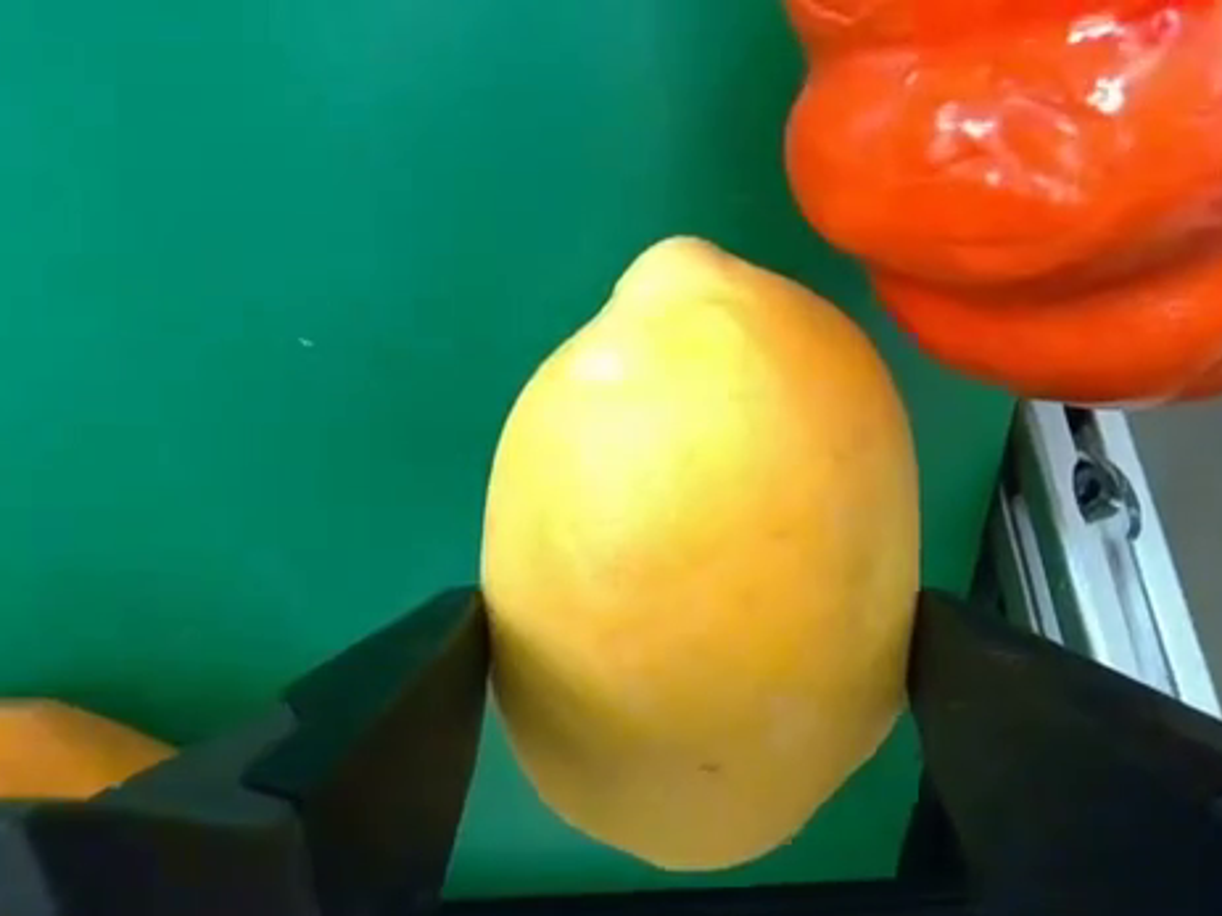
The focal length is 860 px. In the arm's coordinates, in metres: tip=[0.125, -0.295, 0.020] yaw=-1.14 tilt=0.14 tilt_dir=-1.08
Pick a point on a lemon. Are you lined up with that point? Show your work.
Lemon: at (700, 550)
Going straight down, the gripper lands at: (707, 633)
Gap right in the image ≈ -0.005 m
Gap up in the image ≈ 0.020 m
Image right, in the arm's axes = (cos(yaw), sin(yaw)) = (cos(-1.14), sin(-1.14)) = (0.418, -0.909)
Image up, in the arm's axes = (-sin(yaw), cos(yaw)) = (0.909, 0.418)
Move = gap right · image right + gap up · image up = -0.005 · (0.418, -0.909) + 0.020 · (0.909, 0.418) = (0.016, 0.013) m
Goal = tip + move = (0.125, -0.295) + (0.016, 0.013) = (0.141, -0.282) m
Length of the move = √(0.016² + 0.013²) = 0.021 m
Lined up (within 0.02 m)? 0.021 ≥ 0.02, so no
